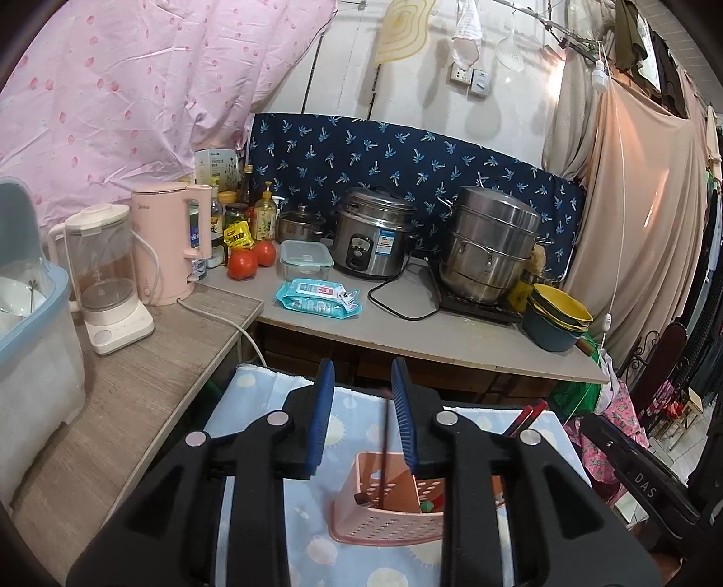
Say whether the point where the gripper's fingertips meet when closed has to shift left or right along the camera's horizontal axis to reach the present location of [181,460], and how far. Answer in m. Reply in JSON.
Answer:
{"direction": "left", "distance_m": 0.049}

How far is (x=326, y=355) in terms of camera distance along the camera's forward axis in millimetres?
754

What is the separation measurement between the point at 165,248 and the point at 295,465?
21.51 inches

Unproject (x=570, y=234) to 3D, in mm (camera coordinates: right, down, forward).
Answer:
(872, -244, 908)

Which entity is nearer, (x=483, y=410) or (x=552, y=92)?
(x=483, y=410)

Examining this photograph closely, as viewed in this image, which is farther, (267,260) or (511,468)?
(267,260)

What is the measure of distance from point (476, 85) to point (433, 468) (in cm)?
129.4

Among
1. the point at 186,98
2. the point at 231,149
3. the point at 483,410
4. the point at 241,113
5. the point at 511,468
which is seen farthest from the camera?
the point at 231,149

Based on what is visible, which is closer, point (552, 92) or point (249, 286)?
point (249, 286)

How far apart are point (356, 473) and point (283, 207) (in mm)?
1121

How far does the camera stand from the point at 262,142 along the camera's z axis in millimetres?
976

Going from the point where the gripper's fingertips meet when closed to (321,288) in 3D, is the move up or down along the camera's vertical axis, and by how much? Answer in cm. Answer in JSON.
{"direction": "up", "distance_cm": 4.6}

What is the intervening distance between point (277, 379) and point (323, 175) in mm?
849

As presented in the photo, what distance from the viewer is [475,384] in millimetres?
777

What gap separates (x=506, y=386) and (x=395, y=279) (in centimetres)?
52.7

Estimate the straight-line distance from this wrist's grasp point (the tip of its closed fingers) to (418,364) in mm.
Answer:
628

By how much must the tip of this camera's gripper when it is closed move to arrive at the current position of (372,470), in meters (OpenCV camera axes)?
(0.010, 0.136, 0.098)

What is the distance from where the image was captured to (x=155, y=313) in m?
0.453

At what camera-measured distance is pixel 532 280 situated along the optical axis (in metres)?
0.867

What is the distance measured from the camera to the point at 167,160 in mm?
571

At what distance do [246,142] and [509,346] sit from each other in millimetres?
1225

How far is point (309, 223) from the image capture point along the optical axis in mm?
973

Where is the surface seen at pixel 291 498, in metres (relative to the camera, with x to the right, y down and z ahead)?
(-0.088, 0.256, 0.268)

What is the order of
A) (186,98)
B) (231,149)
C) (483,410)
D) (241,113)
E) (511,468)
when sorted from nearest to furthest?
(511,468) < (483,410) < (186,98) < (241,113) < (231,149)

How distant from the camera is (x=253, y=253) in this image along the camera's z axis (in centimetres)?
73.2

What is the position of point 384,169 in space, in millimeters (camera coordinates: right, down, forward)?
(86, -469, 982)

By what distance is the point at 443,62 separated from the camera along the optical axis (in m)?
0.843
